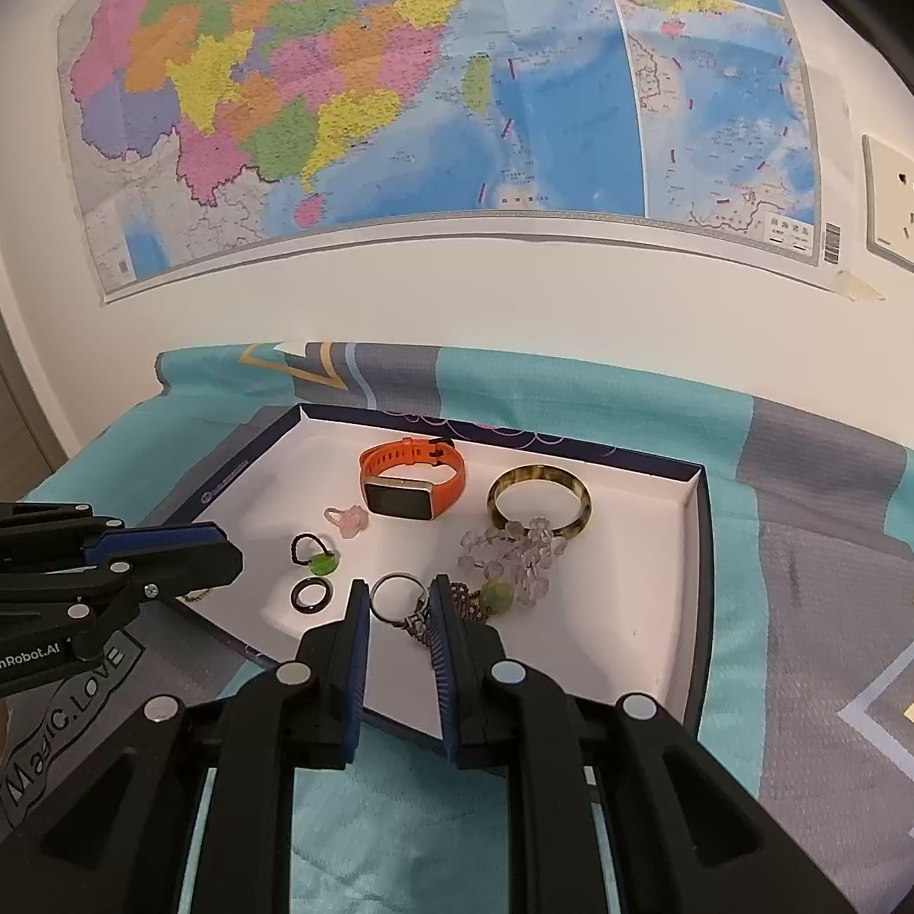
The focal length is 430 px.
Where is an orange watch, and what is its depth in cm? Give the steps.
Position in the image: (415, 499)
Endpoints: (360, 478), (465, 478)
Size in pixels = 465 - 360 = 105 px
Real size ≈ 6.2 cm
Distance from the camera = focal length * real size / size in pixels = 430 * 6.2 / 105 = 25.4 cm
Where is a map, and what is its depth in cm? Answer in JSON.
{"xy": [259, 150], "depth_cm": 29.7}
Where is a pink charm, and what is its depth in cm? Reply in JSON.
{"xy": [352, 522], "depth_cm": 25.1}
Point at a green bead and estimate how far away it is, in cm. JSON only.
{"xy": [325, 563], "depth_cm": 23.1}
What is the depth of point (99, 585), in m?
0.106
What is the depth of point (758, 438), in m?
0.229
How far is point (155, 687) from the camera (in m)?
0.189
